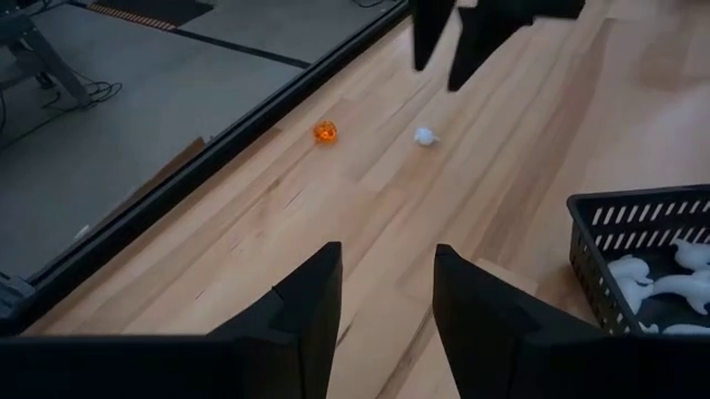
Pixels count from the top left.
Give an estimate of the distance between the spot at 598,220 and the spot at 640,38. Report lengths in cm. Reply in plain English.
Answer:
Approximately 34.2 centimeters.
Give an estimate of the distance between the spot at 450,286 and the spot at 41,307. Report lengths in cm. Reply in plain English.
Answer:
Approximately 32.3 centimeters.
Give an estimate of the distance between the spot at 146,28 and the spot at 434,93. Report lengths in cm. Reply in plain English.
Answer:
Approximately 350.9 centimeters.
